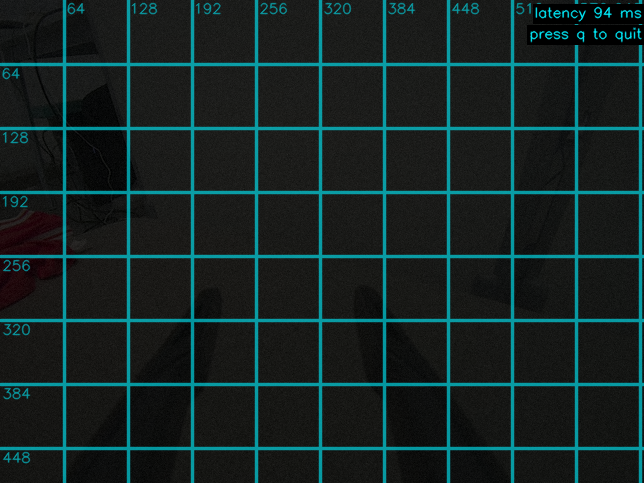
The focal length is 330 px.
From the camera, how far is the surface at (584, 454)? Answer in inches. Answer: around 7.7 in
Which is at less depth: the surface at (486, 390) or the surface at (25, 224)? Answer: the surface at (486, 390)
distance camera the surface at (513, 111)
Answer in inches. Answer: around 19.9 in
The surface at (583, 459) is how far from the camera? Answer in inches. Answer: around 7.5 in
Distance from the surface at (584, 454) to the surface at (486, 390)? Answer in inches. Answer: around 2.4 in
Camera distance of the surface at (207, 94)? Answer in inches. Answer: around 29.2 in
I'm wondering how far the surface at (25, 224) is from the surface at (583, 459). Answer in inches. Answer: around 25.1 in
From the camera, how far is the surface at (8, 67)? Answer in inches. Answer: around 50.4 in
